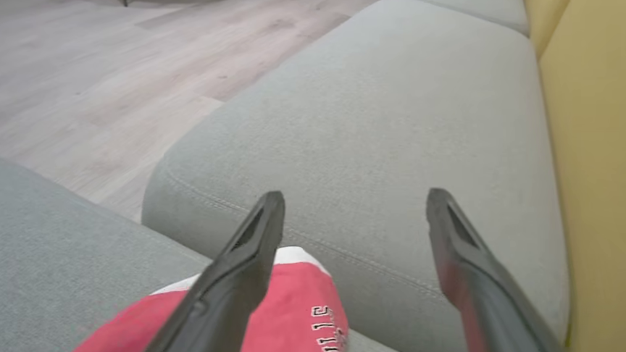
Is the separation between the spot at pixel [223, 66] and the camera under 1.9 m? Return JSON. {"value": true}
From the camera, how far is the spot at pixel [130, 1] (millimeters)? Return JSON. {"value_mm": 1812}
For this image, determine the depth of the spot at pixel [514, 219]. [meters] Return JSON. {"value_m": 0.429}
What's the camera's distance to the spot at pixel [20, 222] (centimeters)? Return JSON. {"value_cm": 34.6}
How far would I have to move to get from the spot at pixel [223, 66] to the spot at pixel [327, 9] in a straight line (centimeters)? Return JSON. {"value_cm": 102.7}
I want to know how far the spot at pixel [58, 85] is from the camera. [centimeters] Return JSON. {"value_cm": 118.0}
